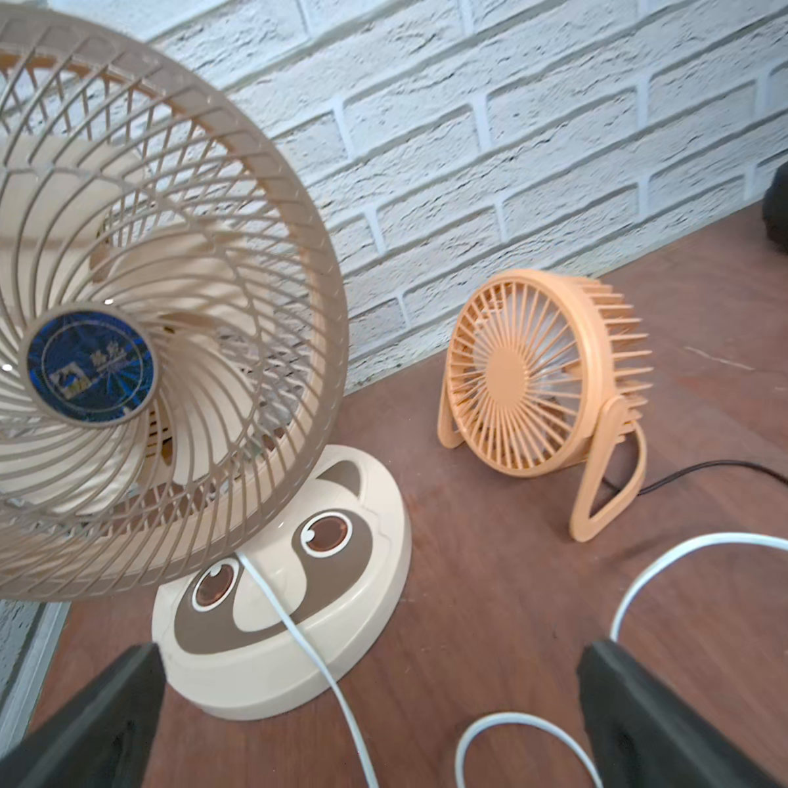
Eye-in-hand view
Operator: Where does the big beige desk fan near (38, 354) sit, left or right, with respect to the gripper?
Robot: left
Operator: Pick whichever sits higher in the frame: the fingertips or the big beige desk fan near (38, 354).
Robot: the big beige desk fan near (38, 354)
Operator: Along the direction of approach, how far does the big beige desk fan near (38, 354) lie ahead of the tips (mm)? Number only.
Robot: 105
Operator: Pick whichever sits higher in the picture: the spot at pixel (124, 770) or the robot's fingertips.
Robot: the robot's fingertips
